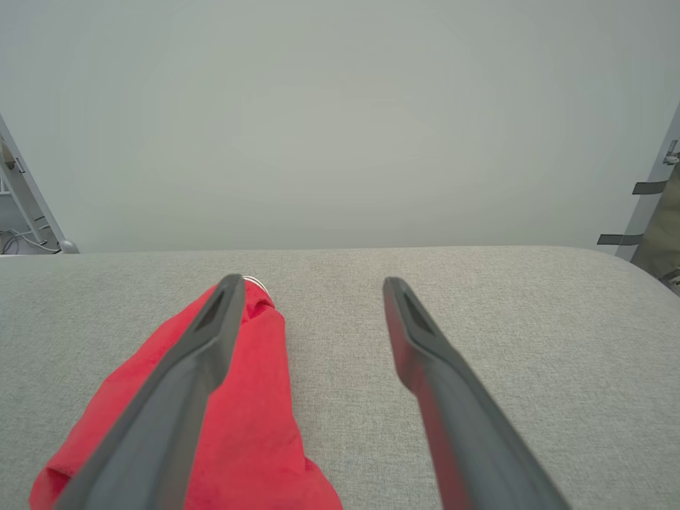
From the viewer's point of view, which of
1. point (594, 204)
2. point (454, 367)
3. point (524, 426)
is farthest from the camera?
point (594, 204)

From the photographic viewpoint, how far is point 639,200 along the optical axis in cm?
59.7

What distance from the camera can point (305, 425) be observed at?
0.259m

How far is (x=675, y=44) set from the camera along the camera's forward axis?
0.477 m

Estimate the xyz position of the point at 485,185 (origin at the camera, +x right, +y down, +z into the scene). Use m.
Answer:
(0.241, -0.115, 0.607)

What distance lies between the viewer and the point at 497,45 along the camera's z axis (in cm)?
49.5

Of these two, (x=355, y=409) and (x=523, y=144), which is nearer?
(x=355, y=409)

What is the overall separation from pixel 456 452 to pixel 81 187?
88.4 centimetres

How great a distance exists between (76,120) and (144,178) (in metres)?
0.165

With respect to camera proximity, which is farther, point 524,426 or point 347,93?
point 347,93

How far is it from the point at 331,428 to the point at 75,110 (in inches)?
28.76

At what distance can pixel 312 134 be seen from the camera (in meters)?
0.585

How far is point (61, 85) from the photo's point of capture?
1.894 feet

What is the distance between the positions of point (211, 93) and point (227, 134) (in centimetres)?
7.1

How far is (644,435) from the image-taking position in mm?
260

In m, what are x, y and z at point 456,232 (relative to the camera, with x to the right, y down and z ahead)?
(0.210, -0.041, 0.660)

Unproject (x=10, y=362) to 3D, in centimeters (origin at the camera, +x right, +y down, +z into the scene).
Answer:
(-33.0, 10.8, 30.5)

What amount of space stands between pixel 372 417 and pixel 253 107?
508 millimetres

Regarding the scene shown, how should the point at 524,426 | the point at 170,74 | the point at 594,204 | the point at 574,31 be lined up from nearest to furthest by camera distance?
1. the point at 524,426
2. the point at 574,31
3. the point at 170,74
4. the point at 594,204

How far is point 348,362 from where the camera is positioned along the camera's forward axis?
30.9 cm

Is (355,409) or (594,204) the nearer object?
(355,409)

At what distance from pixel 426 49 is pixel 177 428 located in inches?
22.44

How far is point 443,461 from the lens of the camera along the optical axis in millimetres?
69
